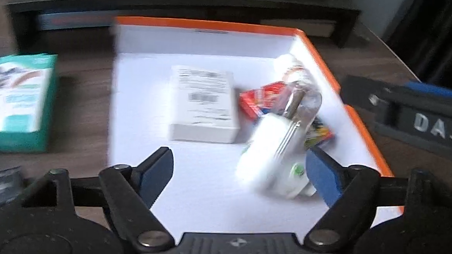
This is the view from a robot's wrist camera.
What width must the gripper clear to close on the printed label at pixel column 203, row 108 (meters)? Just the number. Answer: 0.049
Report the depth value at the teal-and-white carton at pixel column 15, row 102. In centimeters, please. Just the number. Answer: 19.5
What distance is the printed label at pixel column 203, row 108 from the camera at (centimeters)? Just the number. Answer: 25.5
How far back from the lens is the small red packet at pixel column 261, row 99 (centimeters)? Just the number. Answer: 29.3
